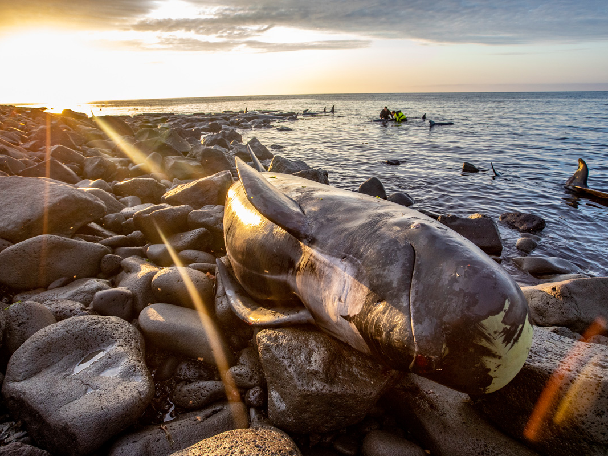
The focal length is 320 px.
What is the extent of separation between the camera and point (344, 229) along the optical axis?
241cm

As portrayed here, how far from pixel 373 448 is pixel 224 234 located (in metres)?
2.61

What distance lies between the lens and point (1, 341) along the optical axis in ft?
9.06

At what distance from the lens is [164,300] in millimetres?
3367

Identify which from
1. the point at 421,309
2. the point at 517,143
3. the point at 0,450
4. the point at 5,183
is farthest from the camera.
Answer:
the point at 517,143

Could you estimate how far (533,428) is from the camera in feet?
6.54

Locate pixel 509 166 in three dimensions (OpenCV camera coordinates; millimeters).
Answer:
(8197, -2447, 12598)

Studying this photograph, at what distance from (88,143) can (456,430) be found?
602 inches

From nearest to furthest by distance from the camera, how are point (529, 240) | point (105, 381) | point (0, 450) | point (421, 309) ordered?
point (421, 309) → point (0, 450) → point (105, 381) → point (529, 240)

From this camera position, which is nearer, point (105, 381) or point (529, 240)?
point (105, 381)

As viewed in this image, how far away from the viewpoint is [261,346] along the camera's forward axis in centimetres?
250

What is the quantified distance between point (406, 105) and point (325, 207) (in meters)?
68.2

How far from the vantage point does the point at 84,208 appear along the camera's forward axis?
4.50 metres

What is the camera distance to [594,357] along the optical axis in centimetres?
217

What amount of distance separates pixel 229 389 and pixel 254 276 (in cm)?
98

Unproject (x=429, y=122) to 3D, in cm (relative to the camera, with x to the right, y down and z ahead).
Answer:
(1102, -923, 2776)

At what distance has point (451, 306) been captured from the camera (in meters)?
1.55

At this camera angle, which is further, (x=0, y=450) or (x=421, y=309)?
(x=0, y=450)

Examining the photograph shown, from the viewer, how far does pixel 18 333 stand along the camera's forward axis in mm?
2733

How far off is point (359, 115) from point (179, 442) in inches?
1692

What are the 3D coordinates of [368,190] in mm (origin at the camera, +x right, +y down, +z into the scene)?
(1606, -934, 7863)

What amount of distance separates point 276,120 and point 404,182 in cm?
2910
